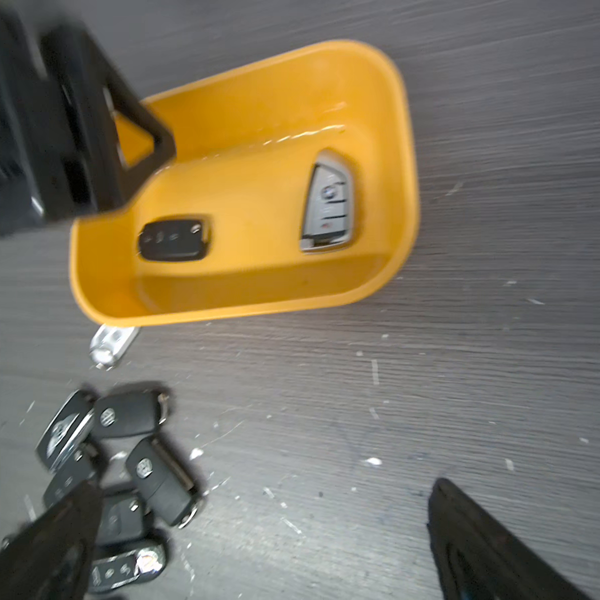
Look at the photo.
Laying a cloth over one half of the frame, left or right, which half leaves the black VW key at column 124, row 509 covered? Left.
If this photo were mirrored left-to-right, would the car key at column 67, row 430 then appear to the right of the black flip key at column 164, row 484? Yes.
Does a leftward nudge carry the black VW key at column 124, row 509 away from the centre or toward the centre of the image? Away from the centre.
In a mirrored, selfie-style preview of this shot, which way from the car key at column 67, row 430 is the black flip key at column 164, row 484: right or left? Left.
